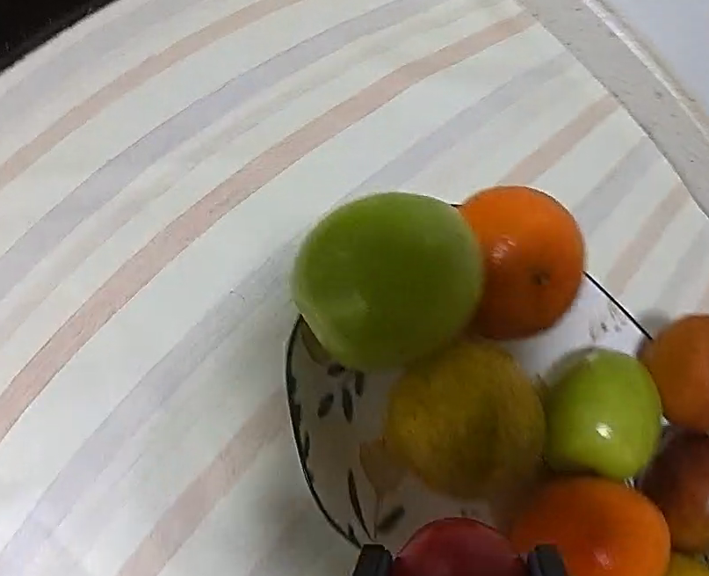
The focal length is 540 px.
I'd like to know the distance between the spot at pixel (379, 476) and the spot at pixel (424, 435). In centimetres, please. 4.3 centimeters
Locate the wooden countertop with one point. Not in this picture
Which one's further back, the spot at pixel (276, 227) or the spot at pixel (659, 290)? The spot at pixel (659, 290)
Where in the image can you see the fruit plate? (325, 428)
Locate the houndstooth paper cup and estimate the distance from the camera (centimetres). Not in the image
